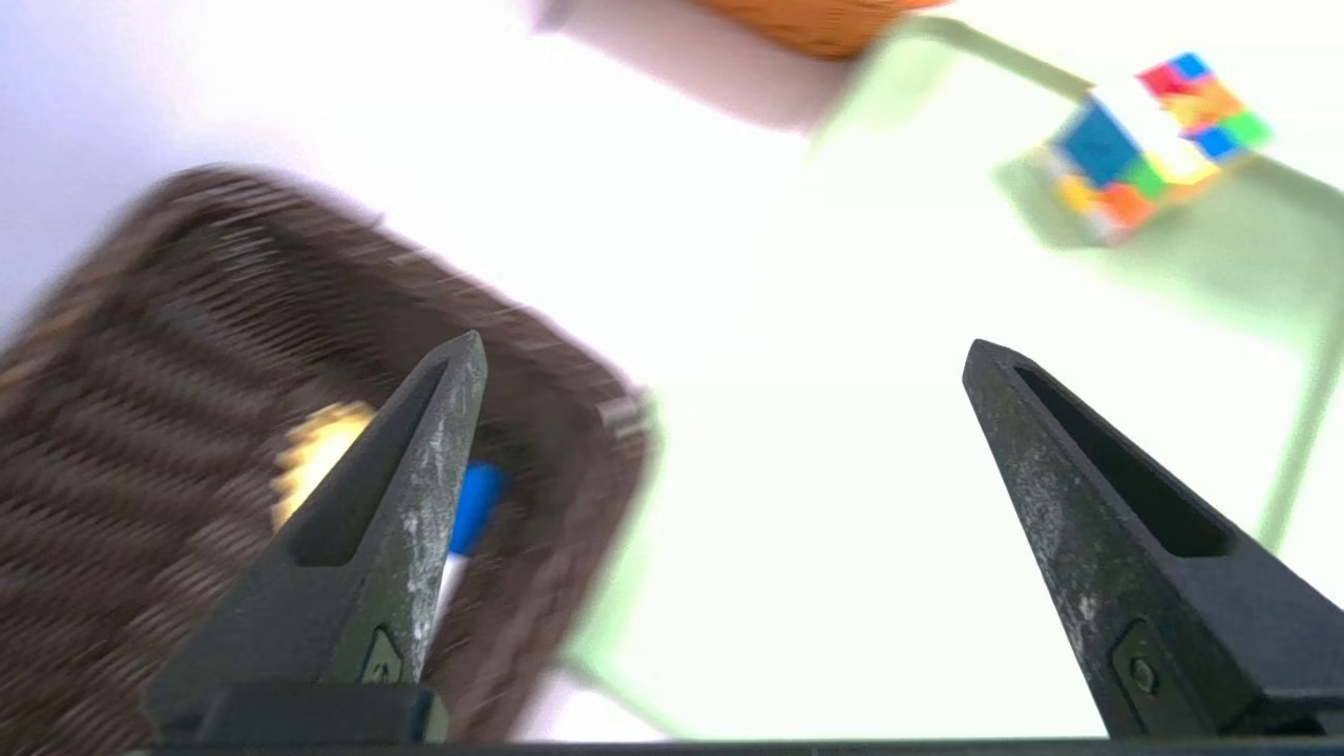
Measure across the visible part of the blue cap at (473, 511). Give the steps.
True size ≈ 4.1 cm
Edge pixels: (458, 557), (489, 464)
Size in pixels = √((489 − 458)² + (557 − 464)²) = 98 px
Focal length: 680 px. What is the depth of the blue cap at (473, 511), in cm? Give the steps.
Depth = focal length × true size ÷ size in pixels = 680 × 4.1 ÷ 98 = 28.4 cm
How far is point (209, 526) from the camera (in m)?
0.29
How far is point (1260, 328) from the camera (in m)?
0.33
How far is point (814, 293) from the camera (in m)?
0.33
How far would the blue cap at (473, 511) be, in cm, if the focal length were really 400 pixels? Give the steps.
Depth = focal length × true size ÷ size in pixels = 400 × 4.1 ÷ 98 = 16.7 cm
